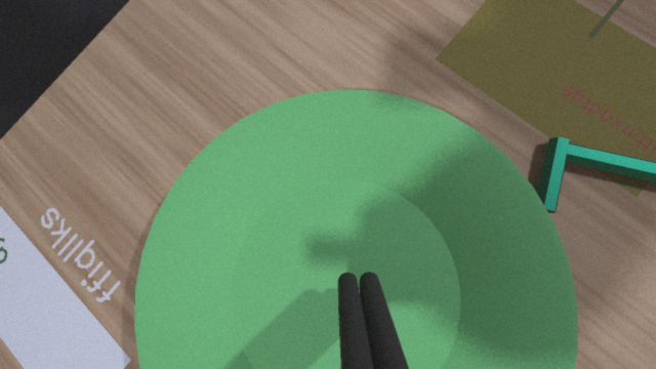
**Question:** Tell me the distance from the viewpoint to the plate at (356, 212). Answer in a sentence.
**Answer:** The distance between the camera and the plate at (356, 212) comes out to 0.162 metres.

**Question:** the hex key at (588, 159) or pixel (519, 10) nearer to camera
Answer in a sentence.
**Answer:** Measured from the camera, the closer of the hex key at (588, 159) and pixel (519, 10) is the hex key at (588, 159).

**Question:** Of pixel (439, 125) and pixel (75, 324), which sits deeper in the scene? Answer in a sentence.
**Answer:** Of pixel (439, 125) and pixel (75, 324), the camera is farther from pixel (75, 324).

**Question:** Please compute the straight-line distance between pixel (260, 90) and the plate at (356, 212). Answer in a sentence.
**Answer:** The real-world distance between pixel (260, 90) and the plate at (356, 212) is approximately 0.082 metres.

**Question:** In this image, is pixel (260, 90) over 0.1 metres away from the camera? Reply YES or NO.
**Answer:** YES

